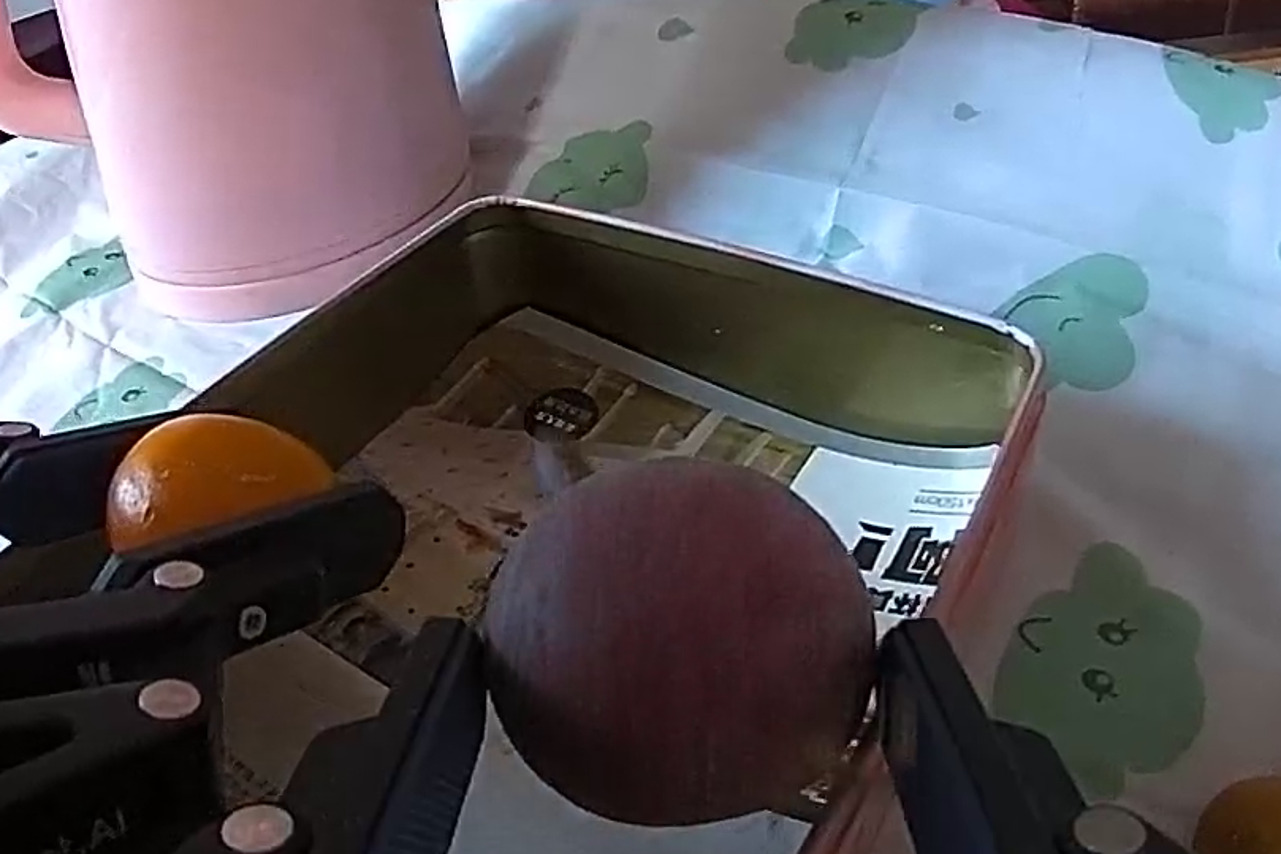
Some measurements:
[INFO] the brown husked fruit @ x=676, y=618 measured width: 44 mm
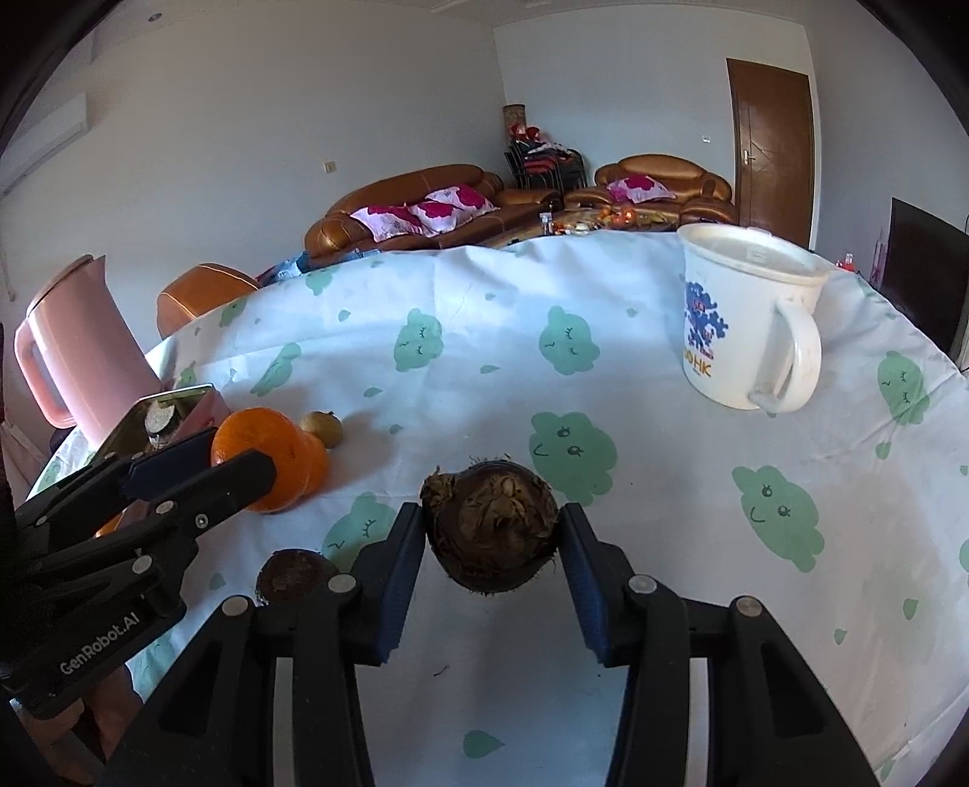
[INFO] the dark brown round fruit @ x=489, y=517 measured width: 40 mm
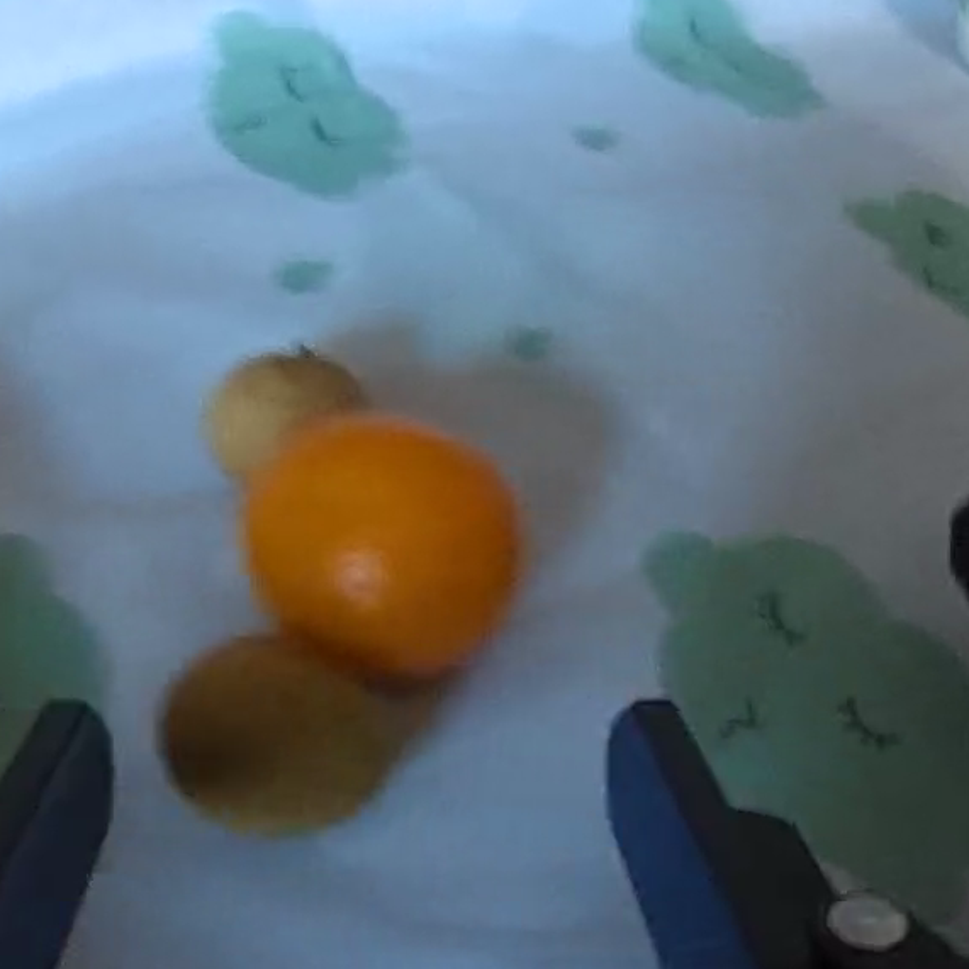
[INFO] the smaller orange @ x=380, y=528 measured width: 39 mm
